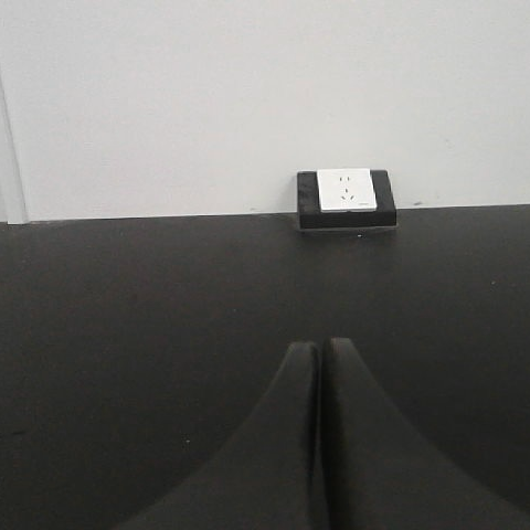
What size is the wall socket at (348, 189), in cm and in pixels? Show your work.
True size: about 8.4 cm
Endpoints: (320, 191), (374, 189)
Size in the image = sqrt((374 - 320)^2 + (191 - 189)^2) = 54 px
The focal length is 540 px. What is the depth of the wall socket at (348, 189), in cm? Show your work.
Distance from the camera = focal length * true size / size in the image = 540 * 8.4 / 54 = 84.0 cm
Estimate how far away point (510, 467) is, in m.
0.35
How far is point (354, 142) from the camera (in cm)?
86.8
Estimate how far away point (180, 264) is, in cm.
68.3
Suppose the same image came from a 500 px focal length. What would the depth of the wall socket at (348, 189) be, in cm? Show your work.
Distance from the camera = focal length * true size / size in the image = 500 * 8.4 / 54 = 77.8 cm
